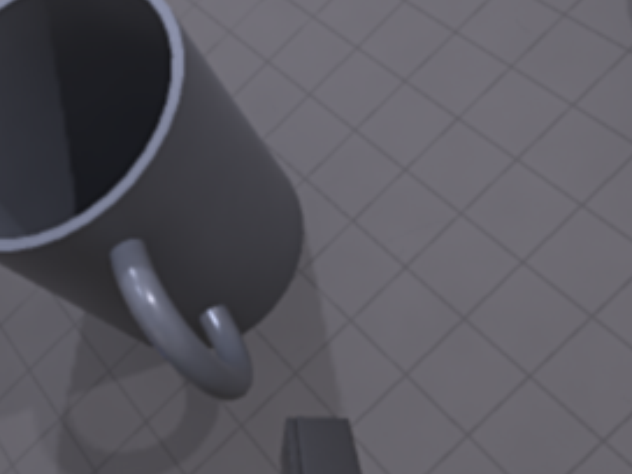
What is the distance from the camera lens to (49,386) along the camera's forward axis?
0.956 feet

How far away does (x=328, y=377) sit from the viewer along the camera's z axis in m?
0.265

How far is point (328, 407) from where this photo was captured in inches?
10.31

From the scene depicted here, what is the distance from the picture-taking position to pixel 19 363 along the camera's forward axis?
0.299 m

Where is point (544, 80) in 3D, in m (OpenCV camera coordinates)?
(0.076, -0.054, 0.285)

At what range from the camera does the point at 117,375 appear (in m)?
0.286

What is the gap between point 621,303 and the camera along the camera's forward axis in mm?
252

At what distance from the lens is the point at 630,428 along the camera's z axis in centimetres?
23.9

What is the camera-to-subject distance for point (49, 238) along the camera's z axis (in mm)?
184

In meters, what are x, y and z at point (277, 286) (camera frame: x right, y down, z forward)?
(-0.014, 0.017, 0.273)
